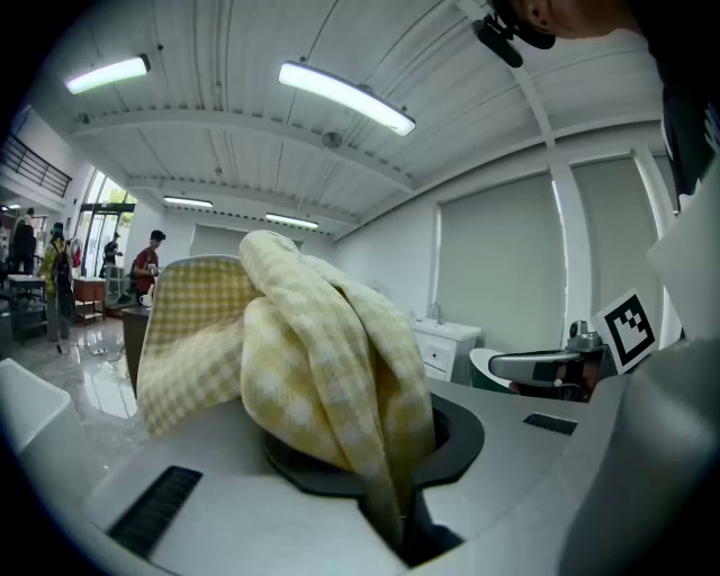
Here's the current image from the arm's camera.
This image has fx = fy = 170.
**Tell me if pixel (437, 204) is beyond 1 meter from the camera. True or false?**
true

